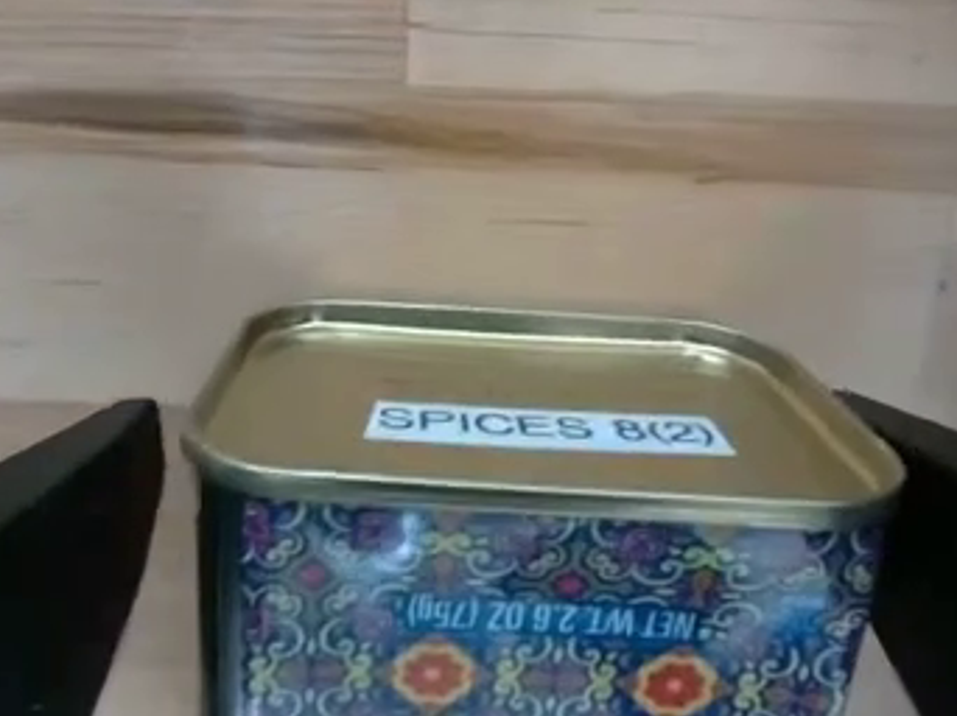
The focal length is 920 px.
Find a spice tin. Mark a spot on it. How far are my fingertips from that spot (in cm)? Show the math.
Where the fingertips would meet: pixel (510, 446), depth ≈ 10.9 cm
Spice tin: pixel (547, 504), depth ≈ 7.8 cm
Ahead = object depth - fingertip depth = 7.8 - 10.9 = -3.1 cm
Right of the fingertips ≈ 0.0 cm
Down from the fingertips ≈ 0.0 cm
Straight-line distance = √(ahead² + right² + down²) = √((-3.1)² + 0.0² + 0.0²) = 3.1 cm
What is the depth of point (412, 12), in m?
0.110
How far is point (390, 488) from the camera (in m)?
0.078
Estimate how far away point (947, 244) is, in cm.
11.8
